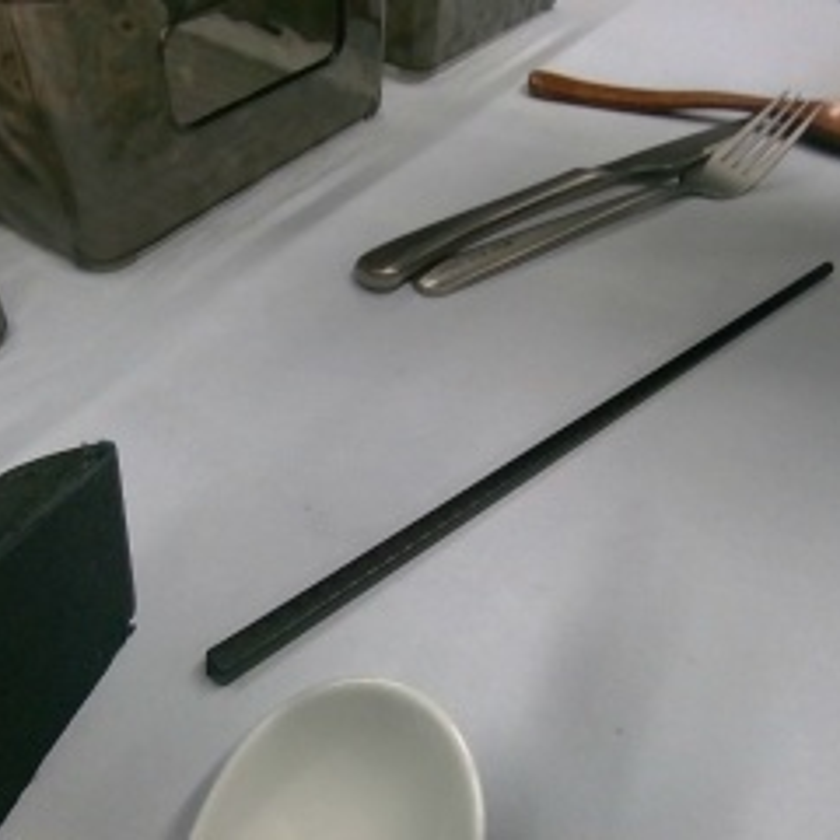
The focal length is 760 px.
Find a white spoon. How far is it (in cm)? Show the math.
Position in the image: (344, 768)
Edge pixels: (229, 759), (470, 759)
Size in the image = 470 − 229 = 241 px
Real size ≈ 4.1 cm
Distance from the camera = focal length × real size / size in the image = 760 × 4.1 / 241 = 12.9 cm
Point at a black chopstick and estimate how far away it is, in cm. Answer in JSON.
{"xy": [512, 477], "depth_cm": 18.3}
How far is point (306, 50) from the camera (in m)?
0.25
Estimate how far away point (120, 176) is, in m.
0.21
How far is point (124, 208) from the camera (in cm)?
21.5
